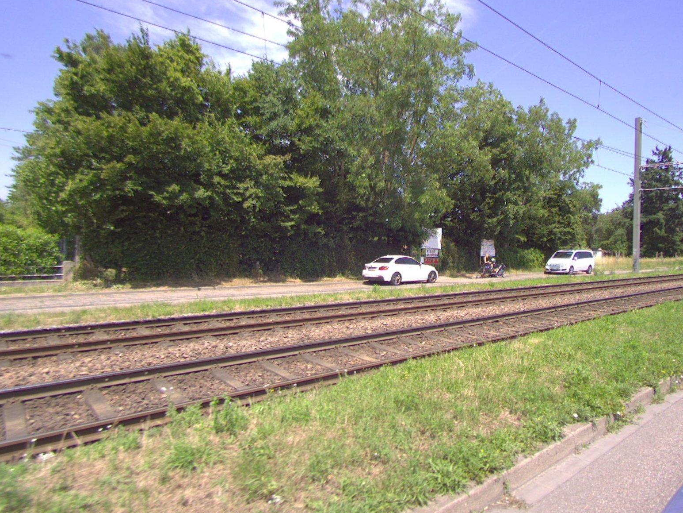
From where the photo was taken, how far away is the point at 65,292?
14.6 metres

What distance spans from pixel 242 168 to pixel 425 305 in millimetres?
10897

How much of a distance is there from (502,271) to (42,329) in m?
26.6

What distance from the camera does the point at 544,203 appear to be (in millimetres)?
39246

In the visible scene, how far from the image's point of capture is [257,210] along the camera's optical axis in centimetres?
2195

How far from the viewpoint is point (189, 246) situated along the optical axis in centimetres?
1858

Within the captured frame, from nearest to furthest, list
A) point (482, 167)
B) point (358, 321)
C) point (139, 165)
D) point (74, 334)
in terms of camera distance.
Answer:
1. point (74, 334)
2. point (358, 321)
3. point (139, 165)
4. point (482, 167)

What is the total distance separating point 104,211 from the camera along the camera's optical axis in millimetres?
16170

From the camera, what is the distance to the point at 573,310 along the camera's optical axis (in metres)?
12.2

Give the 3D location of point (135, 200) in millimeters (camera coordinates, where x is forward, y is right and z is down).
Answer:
(16271, -7490, -1966)

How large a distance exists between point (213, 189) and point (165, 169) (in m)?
2.02

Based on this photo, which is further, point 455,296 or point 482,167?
point 482,167

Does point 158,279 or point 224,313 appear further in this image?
point 158,279

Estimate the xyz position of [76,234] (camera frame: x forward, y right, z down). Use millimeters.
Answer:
(16443, -9712, -759)

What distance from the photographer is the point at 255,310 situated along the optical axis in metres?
10.3

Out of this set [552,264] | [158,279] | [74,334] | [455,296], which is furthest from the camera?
[552,264]

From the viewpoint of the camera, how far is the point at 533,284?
19.8m

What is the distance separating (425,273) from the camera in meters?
22.4

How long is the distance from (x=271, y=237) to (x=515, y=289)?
1186 cm

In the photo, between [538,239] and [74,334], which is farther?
[538,239]

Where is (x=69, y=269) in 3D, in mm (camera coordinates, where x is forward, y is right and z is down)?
(16237, -9856, 461)

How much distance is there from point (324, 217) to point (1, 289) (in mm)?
13650

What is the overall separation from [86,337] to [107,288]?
29.5ft
